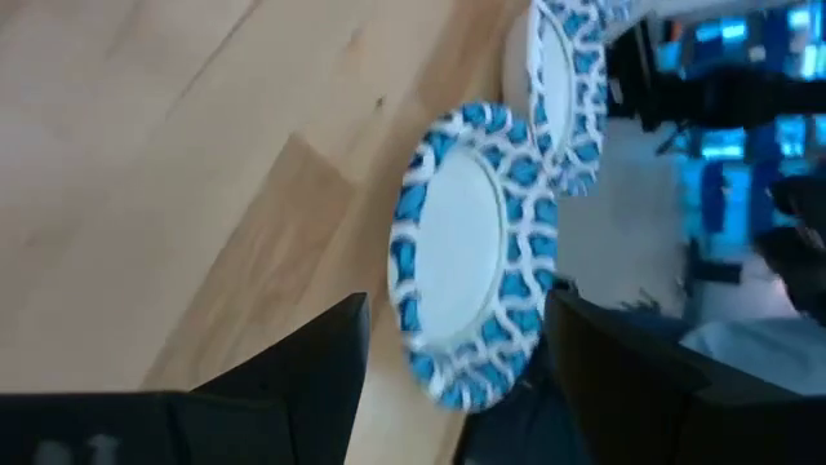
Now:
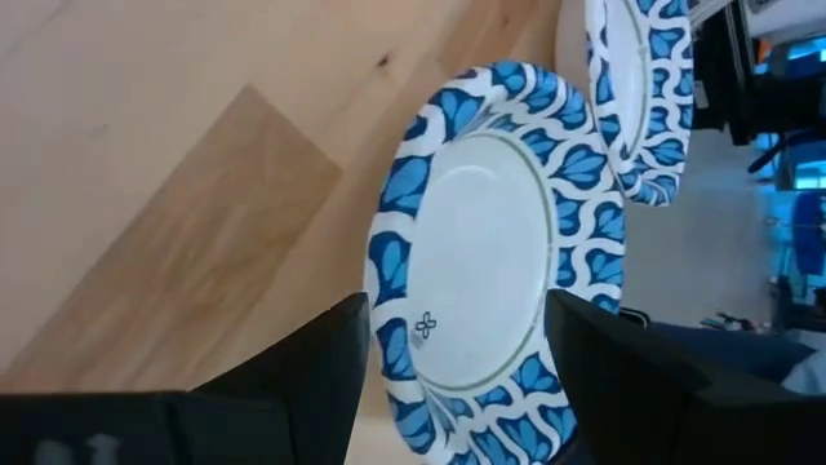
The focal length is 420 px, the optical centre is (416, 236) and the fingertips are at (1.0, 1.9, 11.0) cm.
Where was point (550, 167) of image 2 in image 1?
[500, 170]
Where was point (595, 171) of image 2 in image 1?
[534, 173]
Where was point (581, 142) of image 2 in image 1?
[523, 152]
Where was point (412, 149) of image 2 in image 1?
[414, 178]
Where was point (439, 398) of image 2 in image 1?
[434, 349]
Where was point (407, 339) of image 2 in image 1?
[416, 308]
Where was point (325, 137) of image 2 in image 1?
[345, 164]
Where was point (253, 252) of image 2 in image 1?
[302, 254]
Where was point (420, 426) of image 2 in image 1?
[425, 367]
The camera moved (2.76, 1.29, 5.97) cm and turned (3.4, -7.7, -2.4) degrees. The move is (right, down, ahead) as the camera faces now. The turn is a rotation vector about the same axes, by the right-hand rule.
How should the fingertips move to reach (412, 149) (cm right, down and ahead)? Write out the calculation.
In image 1: (414, 178)
Lens distortion: small
Without the rotation = (414, 178) rotated by (-3.4, 7.7, 2.4) degrees = (473, 204)
Parallax in x = 473 - 412 = 61 px
Pixels from centre = 473 - 416 = 57 px
Depth = (focal length * move right - pixels from centre * move ahead) / parallax = (420 * 2.76 - 57 * 5.97) / 61 = (1159.2 - 340.29) / 61 = 818.91 / 61 = 13.4 cm
Right of the camera = (x - centre x) * depth / focal length = (412 - 416) * 13.4 / 420 = -0.1 cm
Down from the camera = (y - centre y) * depth / focal length = (149 - 236) * 13.4 / 420 = -2.8 cm
Offset = (right, down, depth) - fingertips = (-0.1, -2.8, 13.4) - (1.0, 1.9, 11.0) = (-1.1, -4.7, 2.4) cm
Between the fingers? no
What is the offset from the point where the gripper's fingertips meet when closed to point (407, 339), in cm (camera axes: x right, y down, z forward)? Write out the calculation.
In image 1: (416, 308)
Lens distortion: small
Without the rotation = (416, 308) rotated by (-3.4, 7.7, 2.4) degrees = (470, 336)
Parallax in x = 470 - 407 = 63 px
Pixels from centre = 470 - 416 = 54 px
Depth = (focal length * move right - pixels from centre * move ahead) / parallax = (420 * 2.76 - 54 * 5.97) / 63 = (1159.2 - 322.38) / 63 = 836.82 / 63 = 13.3 cm
Right of the camera = (x - centre x) * depth / focal length = (407 - 416) * 13.3 / 420 = -0.3 cm
Down from the camera = (y - centre y) * depth / focal length = (339 - 236) * 13.3 / 420 = 3.3 cm
Offset = (right, down, depth) - fingertips = (-0.3, 3.3, 13.3) - (1.0, 1.9, 11.0) = (-1.3, 1.4, 2.3) cm
Between the fingers? no
